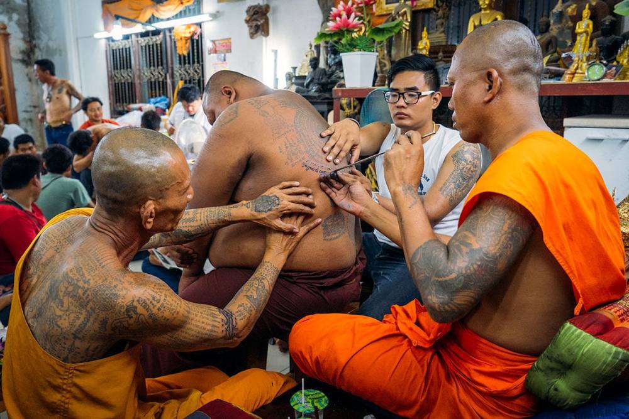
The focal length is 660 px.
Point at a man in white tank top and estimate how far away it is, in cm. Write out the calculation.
Pixel: (433, 188)
Endpoints: (382, 318), (419, 54)
Size in the image = sqrt((419 - 382)^2 + (318 - 54)^2) = 267 px
Real size ≈ 77.8 cm
Depth = focal length * real size / size in the image = 660 * 77.8 / 267 = 192.3 cm
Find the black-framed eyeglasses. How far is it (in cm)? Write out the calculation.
Pixel: (406, 96)
Endpoints: (384, 97), (434, 92)
Size in the image = sqrt((434 - 384)^2 + (97 - 92)^2) = 50 px
Real size ≈ 14.9 cm
Depth = focal length * real size / size in the image = 660 * 14.9 / 50 = 196.7 cm
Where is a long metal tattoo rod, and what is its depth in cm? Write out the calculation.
Pixel: (368, 159)
Endpoints: (329, 175), (435, 131)
Size in the image = sqrt((435 - 329)^2 + (175 - 131)^2) = 115 px
Real size ≈ 28.6 cm
Depth = focal length * real size / size in the image = 660 * 28.6 / 115 = 164.1 cm
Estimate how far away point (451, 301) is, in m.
1.232
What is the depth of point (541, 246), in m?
1.242
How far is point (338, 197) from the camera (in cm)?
167.6
